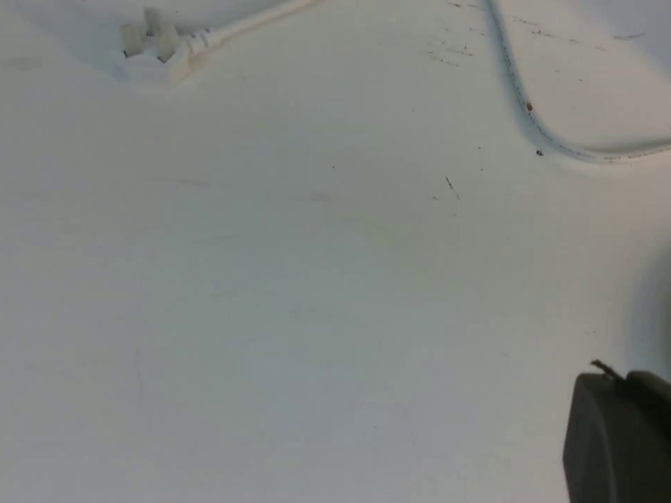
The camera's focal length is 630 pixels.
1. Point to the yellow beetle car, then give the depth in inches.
I can't see the yellow beetle car here.
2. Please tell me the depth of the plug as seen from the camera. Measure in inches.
The plug appears at a camera distance of 13.4 inches.
